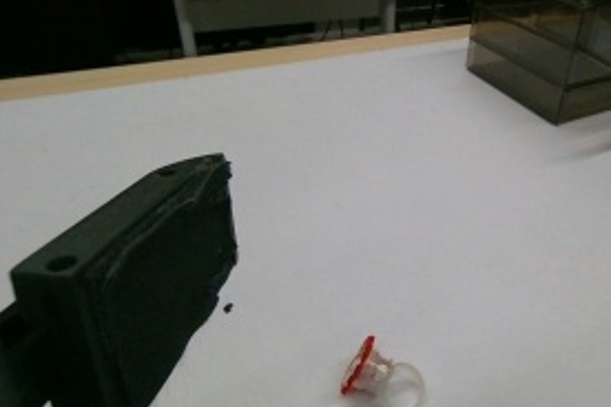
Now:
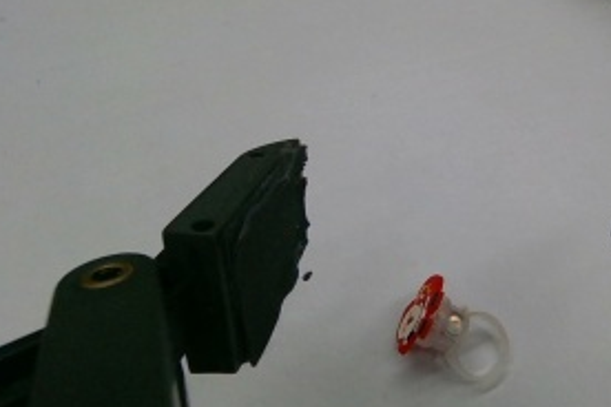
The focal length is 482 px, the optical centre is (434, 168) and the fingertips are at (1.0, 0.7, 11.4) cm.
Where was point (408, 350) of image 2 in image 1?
[347, 391]
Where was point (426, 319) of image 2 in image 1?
[359, 366]
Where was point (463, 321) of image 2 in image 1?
[389, 369]
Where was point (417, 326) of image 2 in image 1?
[353, 371]
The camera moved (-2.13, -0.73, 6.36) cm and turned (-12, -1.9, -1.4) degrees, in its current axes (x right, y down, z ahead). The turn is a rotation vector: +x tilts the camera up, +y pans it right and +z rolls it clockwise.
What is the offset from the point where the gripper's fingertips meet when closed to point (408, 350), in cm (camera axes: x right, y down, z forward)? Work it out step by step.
Match in image 1: (347, 391)
Lens distortion: small
Corrected for the turn = (347, 391) rotated by (12, 1.9, 1.4) degrees = (365, 275)
Shift in y = 275 - 350 = -75 px
Pixels from centre = 275 - 168 = 107 px
Depth = (focal length × move down - pixels from centre × move ahead) / shift = (482 × (-0.73) - 107 × 6.36) / (-75) = (-351.86 - 680.52) / (-75) = -1032.38 / (-75) = 13.8 cm
Right of the camera = (x - centre x) × depth / focal length = (408 - 434) × 13.8 / 482 = -0.7 cm
Down from the camera = (y - centre y) × depth / focal length = (350 - 168) × 13.8 / 482 = 5.2 cm
From the fingertips = (right, down, depth) - fingertips = (-0.7, 5.2, 13.8) - (1.0, 0.7, 11.4) = (-1.7, 4.5, 2.4) cm
Would closing now pinch that exact spot? no
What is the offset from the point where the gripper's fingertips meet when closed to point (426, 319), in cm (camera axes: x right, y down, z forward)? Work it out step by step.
Match in image 1: (359, 366)
Lens distortion: small
Corrected for the turn = (359, 366) rotated by (12, 1.9, 1.4) degrees = (376, 254)
Shift in y = 254 - 319 = -65 px
Pixels from centre = 254 - 168 = 86 px
Depth = (focal length × move down - pixels from centre × move ahead) / shift = (482 × (-0.73) - 86 × 6.36) / (-65) = (-351.86 - 546.96) / (-65) = -898.82 / (-65) = 13.8 cm
Right of the camera = (x - centre x) × depth / focal length = (426 - 434) × 13.8 / 482 = -0.2 cm
Down from the camera = (y - centre y) × depth / focal length = (319 - 168) × 13.8 / 482 = 4.3 cm
From the fingertips = (right, down, depth) - fingertips = (-0.2, 4.3, 13.8) - (1.0, 0.7, 11.4) = (-1.2, 3.6, 2.4) cm
Would closing now pinch that exact spot? no
